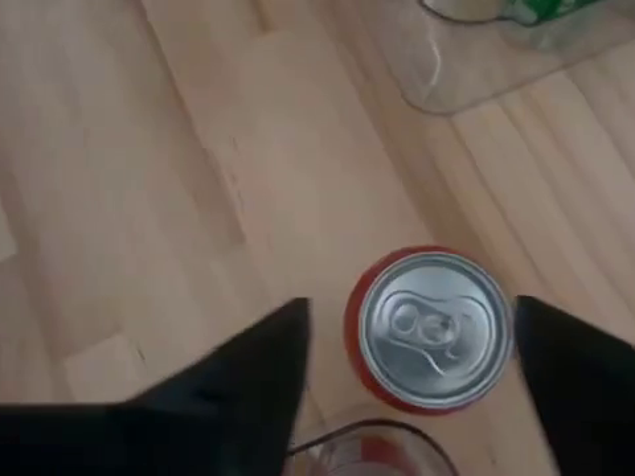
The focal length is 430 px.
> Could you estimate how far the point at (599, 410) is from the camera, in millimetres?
64 millimetres or so.
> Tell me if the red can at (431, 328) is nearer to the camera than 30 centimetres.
yes
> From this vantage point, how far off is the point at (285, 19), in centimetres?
It's roughly 32.1 centimetres from the lens.
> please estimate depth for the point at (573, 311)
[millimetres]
Estimated at 255 millimetres.
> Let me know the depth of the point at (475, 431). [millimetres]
That's 247 millimetres.
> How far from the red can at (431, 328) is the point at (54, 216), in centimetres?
I get 27.3 centimetres.
